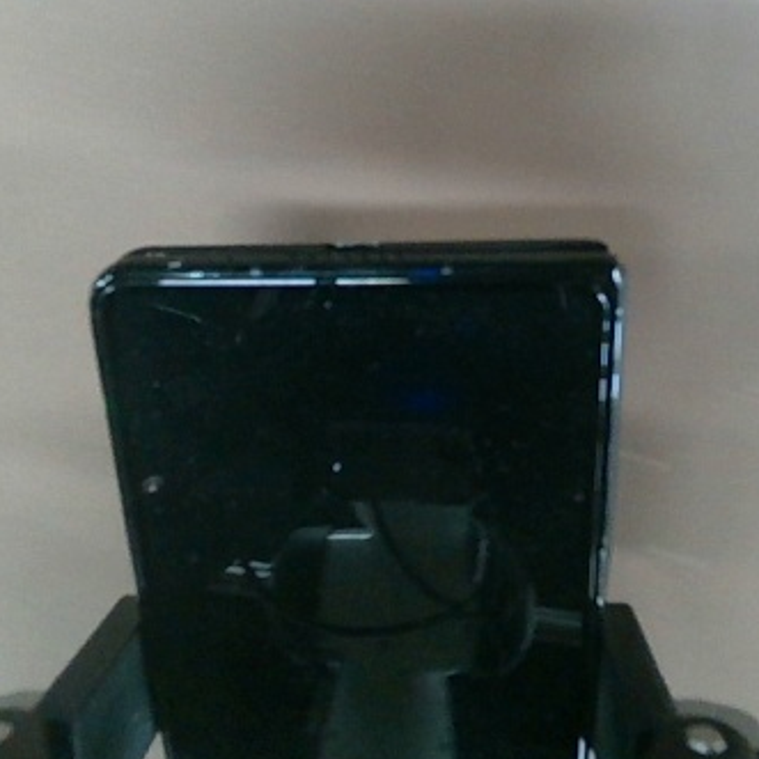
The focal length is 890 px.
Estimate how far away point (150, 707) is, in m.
0.150
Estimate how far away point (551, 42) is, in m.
0.159
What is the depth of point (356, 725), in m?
0.135
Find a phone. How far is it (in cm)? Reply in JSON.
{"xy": [361, 434], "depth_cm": 12.0}
